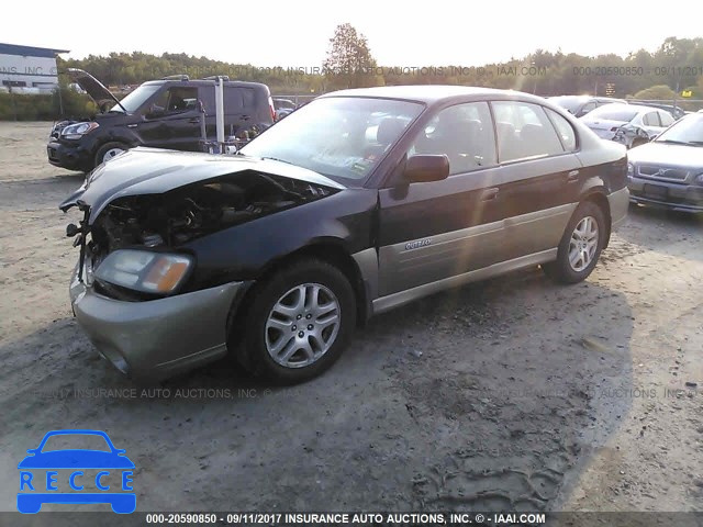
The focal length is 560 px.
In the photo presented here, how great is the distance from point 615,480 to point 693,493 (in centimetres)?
33

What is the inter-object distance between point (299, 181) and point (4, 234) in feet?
15.4

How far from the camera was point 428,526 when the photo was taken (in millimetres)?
2342

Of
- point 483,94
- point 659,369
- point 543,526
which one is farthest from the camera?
point 483,94

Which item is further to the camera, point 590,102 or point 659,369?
point 590,102

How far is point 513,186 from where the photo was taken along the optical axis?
4312 millimetres

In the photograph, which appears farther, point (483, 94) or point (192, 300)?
point (483, 94)

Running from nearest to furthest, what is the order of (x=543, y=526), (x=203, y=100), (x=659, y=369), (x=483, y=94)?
(x=543, y=526)
(x=659, y=369)
(x=483, y=94)
(x=203, y=100)

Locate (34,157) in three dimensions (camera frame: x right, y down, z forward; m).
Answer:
(-7.86, -2.63, 14.00)

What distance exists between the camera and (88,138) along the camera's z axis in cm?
998

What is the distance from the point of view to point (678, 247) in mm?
6543

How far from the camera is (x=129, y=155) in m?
3.86

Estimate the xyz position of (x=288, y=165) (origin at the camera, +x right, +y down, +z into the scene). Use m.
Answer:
(-0.41, -0.65, 3.71)

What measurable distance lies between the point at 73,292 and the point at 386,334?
2.06 metres

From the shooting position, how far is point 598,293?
4996mm

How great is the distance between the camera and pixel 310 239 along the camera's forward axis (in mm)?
3199

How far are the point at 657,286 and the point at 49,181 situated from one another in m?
10.00

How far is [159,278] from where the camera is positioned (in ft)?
9.42

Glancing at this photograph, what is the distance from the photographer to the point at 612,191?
525cm

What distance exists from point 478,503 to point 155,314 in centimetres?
175

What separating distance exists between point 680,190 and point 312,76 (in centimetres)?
3466

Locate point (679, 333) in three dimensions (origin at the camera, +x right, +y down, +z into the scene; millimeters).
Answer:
(2447, 520, 4211)

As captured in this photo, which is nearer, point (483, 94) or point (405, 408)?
point (405, 408)
